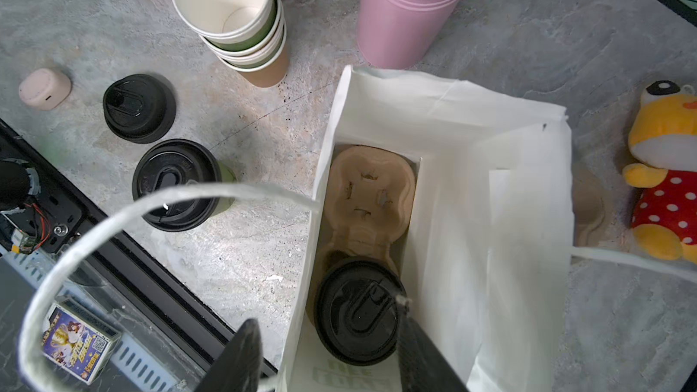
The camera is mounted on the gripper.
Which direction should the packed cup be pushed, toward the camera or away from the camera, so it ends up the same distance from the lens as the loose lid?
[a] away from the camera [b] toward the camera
a
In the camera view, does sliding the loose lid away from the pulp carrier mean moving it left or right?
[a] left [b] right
a
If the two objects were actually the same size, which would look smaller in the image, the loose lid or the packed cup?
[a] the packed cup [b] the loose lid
b
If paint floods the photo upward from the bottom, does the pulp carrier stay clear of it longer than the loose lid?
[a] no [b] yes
a
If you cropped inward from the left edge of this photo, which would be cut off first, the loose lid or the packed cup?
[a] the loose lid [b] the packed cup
a
